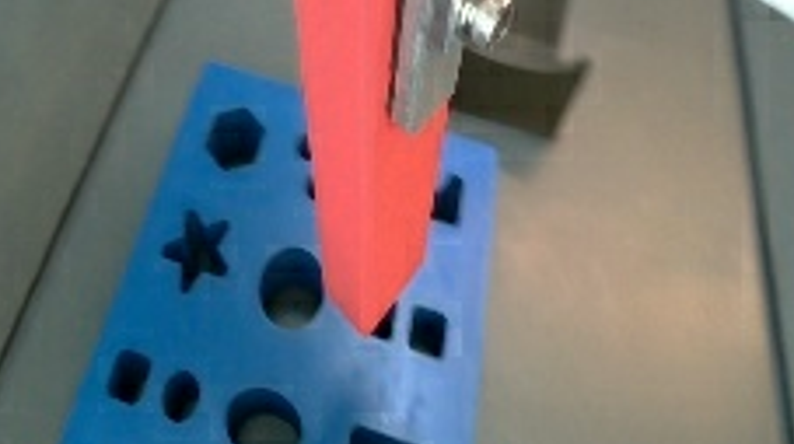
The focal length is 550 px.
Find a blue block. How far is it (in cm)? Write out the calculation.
Position in the image: (222, 344)
Edge pixels: (135, 255), (478, 387)
Span in pixels = √((478 − 135)² + (387 − 255)²) = 368 px
Real span ≈ 22.4 cm
Depth = focal length × real span / span in pixels = 550 × 22.4 / 368 = 33.5 cm
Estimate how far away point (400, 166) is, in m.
0.17
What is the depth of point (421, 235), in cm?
22.2
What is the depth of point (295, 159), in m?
0.39
